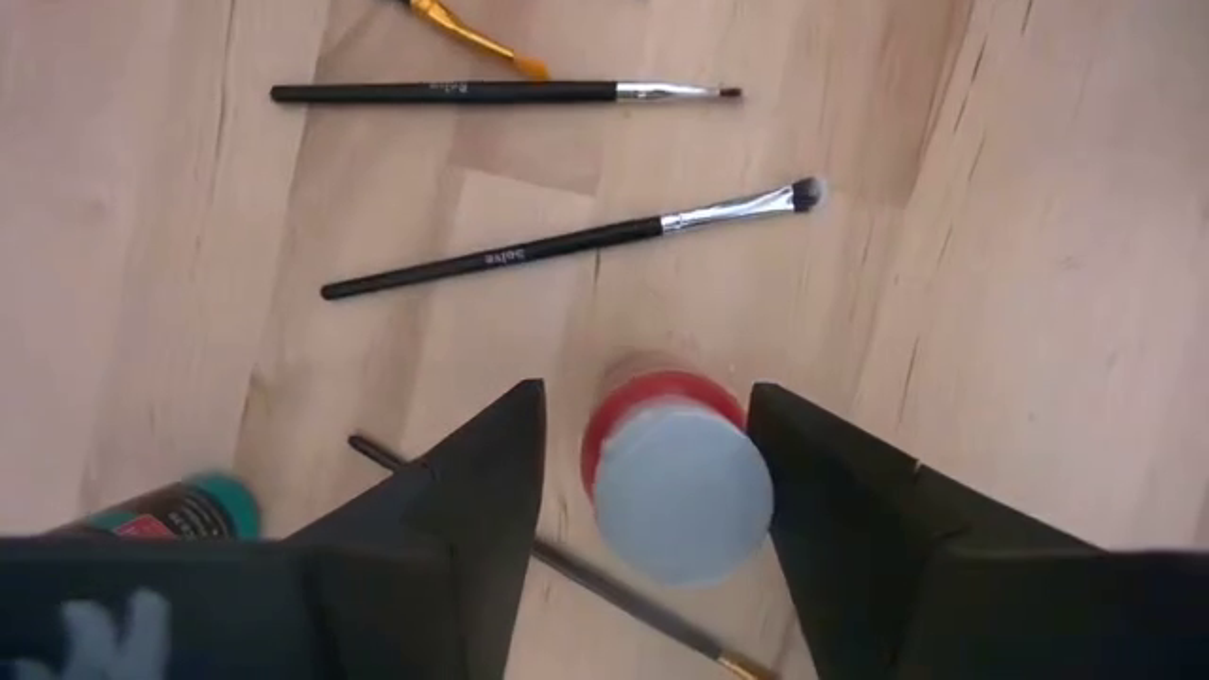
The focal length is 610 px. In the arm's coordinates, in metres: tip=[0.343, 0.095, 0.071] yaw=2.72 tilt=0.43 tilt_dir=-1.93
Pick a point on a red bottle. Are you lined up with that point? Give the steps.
Red bottle: pixel (675, 471)
Where the gripper would land: (659, 446)
Gap right in the picture ≈ 0.000 m
Gap up in the picture ≈ -0.001 m
Picture right, in the arm's axes = (cos(yaw), sin(yaw)) = (cos(2.72), sin(2.72)) = (-0.912, 0.409)
Picture up, in the arm's axes = (-sin(yaw), cos(yaw)) = (-0.409, -0.912)
Move = gap right × picture right + gap up × picture up = 0.000 × (-0.912, 0.409) + (-0.001) × (-0.409, -0.912) = (0.000, 0.001) m
Target = tip + move = (0.343, 0.095) + (0.000, 0.001) = (0.343, 0.096) m
Length of the move = √(0.000² + 0.001²) = 0.001 m
Lined up (within 0.02 m)? 0.001 < 0.02, so yes
